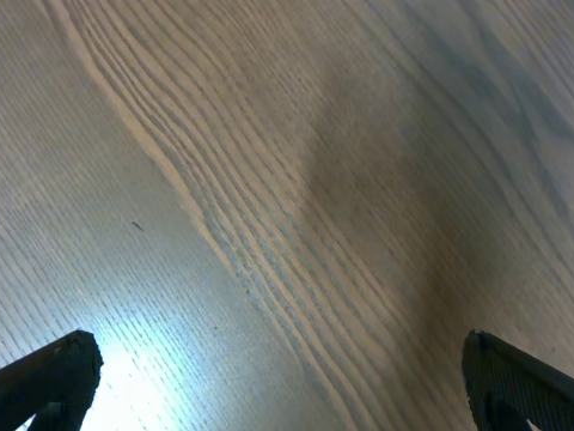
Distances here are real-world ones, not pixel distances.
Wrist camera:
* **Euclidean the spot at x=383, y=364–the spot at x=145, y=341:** 0.167 meters
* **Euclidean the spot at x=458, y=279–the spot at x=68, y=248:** 0.280 meters
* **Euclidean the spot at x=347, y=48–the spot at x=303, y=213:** 0.132 meters
